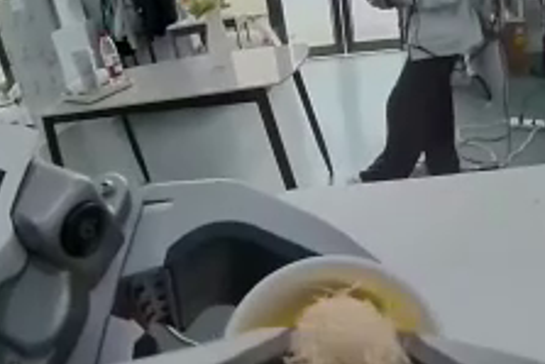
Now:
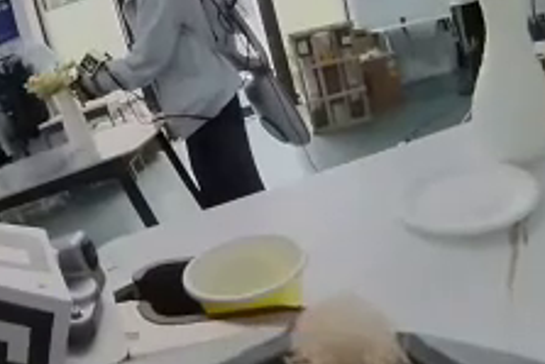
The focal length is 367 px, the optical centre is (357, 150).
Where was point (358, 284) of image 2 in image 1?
[520, 297]
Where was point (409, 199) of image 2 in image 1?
out of view
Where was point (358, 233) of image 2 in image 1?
[520, 248]
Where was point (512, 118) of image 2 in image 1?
out of view
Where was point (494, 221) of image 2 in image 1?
out of view
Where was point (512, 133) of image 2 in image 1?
out of view
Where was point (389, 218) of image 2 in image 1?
out of view
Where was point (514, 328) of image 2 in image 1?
out of view
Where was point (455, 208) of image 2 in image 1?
out of view
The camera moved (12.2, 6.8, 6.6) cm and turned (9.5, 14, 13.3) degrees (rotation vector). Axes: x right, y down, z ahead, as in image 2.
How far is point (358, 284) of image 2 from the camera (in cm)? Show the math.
Match in image 1: (520, 297)
Lens distortion: too large to triangulate
Estimated depth ≈ 29.5 cm
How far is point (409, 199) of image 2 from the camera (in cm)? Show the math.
Match in image 1: out of view, so can't triangulate
Estimated depth ≈ 39.2 cm
